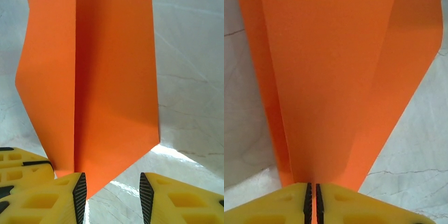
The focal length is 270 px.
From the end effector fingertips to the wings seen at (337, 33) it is 2.4 inches.
